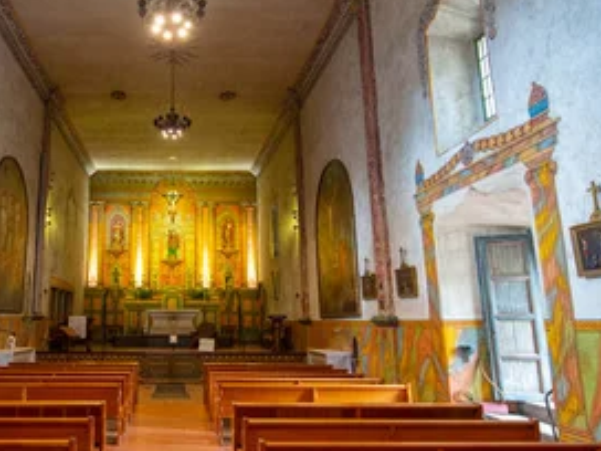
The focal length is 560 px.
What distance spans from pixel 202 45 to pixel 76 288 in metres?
11.4

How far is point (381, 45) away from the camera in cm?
1022

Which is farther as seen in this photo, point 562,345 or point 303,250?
point 303,250

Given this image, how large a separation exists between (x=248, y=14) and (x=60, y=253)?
31.6 feet

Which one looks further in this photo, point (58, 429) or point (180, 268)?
point (180, 268)

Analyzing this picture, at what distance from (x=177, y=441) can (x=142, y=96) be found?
11.0 meters

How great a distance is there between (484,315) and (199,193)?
16.5 m

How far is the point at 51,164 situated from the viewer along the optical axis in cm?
1490

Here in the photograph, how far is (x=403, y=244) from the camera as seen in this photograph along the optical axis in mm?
9545

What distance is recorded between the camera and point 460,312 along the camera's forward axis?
866 centimetres

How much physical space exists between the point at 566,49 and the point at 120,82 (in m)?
11.6

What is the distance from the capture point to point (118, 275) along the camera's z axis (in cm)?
2217

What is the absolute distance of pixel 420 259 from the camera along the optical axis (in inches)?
355

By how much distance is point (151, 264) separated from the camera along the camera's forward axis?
74.0ft

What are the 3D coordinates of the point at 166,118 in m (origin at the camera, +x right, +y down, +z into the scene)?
(-2.94, -2.33, 11.79)

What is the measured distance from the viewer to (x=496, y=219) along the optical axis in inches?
338

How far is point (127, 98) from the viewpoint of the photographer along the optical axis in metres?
15.6

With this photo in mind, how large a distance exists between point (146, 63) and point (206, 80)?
185 centimetres

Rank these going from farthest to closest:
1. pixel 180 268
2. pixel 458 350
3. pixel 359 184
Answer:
pixel 180 268, pixel 359 184, pixel 458 350

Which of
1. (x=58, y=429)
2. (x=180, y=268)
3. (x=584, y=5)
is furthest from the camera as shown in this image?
(x=180, y=268)

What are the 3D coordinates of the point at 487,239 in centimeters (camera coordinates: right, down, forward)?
(261, 19, 911)

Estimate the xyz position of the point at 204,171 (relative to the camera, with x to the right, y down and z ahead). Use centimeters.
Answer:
(-420, -232, 2347)

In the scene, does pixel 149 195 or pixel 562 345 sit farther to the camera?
pixel 149 195
